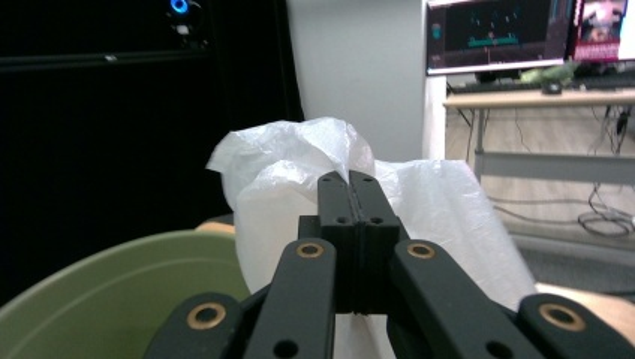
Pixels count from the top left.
Question: Can you tell me which is farther away, the surface at (17, 62) or the surface at (226, 114)?
Answer: surface at (226, 114)

Question: Find the distance between the surface at (581, 117) and the camera. I need it in m. Digits only.
Answer: 3.54

Question: Point to a monitor, then give the depth in m.
Answer: (497, 35), 1.52 metres

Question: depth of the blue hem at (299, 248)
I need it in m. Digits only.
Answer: not in the image

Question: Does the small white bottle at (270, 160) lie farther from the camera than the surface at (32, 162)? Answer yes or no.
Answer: not in this picture

